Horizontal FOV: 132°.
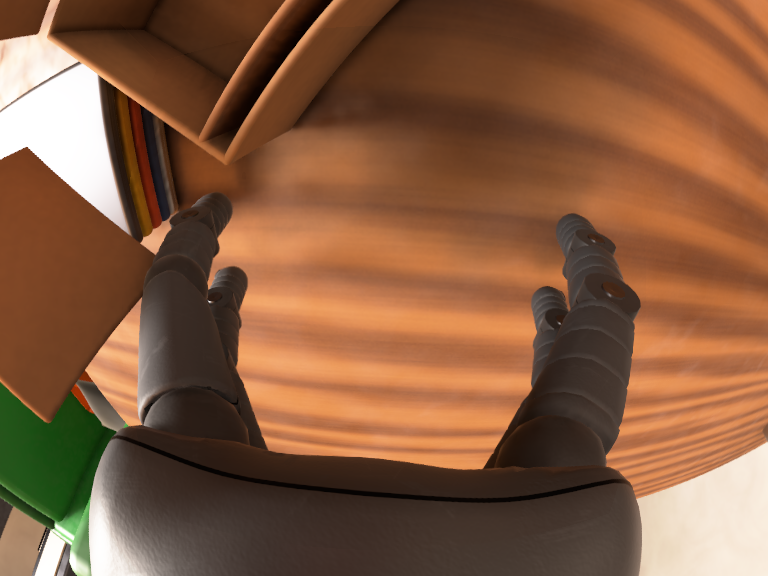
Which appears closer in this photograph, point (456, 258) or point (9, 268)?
point (9, 268)

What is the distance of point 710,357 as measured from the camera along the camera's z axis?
20.8 cm

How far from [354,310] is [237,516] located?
162 millimetres

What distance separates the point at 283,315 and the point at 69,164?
14.7 centimetres

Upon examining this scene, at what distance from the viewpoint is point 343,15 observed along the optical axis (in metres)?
0.07

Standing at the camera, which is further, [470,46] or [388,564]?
[470,46]

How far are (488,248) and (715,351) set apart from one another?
0.28 metres

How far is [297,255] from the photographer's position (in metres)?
0.17

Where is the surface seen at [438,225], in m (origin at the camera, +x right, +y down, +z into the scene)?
(0.026, -0.030, 0.155)

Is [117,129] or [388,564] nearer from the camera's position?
[388,564]

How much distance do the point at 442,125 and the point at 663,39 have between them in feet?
0.41

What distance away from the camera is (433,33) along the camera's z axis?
0.343ft

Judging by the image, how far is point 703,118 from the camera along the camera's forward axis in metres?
0.10

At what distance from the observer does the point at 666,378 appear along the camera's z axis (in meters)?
0.22

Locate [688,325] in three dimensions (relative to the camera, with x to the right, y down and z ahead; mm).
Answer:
(241, 30, 185)

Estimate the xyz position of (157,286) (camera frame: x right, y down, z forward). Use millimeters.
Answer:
(-53, 0, 66)

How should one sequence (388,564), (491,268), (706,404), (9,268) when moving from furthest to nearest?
(706,404), (491,268), (9,268), (388,564)

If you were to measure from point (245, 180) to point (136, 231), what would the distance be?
0.06m

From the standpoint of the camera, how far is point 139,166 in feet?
0.38

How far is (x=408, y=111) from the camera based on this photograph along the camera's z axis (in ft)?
0.41

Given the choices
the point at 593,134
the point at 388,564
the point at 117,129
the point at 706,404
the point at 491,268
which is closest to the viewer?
the point at 388,564

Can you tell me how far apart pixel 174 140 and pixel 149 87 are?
6.7cm

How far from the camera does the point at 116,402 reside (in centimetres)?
29.6
